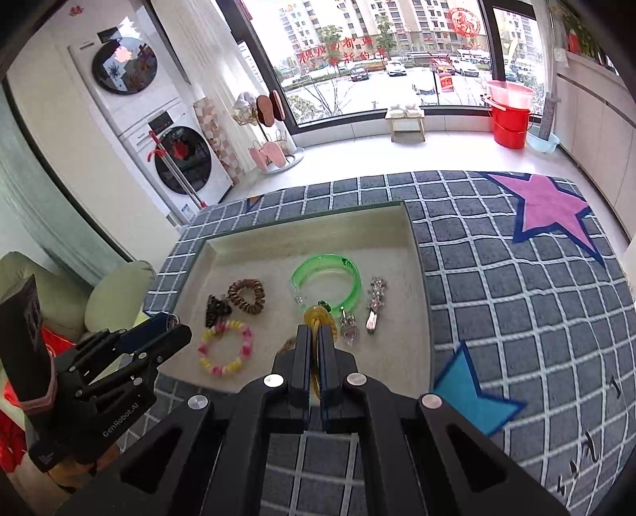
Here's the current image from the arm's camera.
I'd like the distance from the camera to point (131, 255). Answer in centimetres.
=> about 82.6 cm
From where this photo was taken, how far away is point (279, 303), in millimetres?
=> about 264 mm
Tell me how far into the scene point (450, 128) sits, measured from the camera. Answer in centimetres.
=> about 138.3 cm
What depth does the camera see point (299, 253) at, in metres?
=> about 0.302 m
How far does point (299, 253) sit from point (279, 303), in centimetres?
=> about 7.2 cm
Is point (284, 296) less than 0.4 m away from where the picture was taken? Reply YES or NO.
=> YES
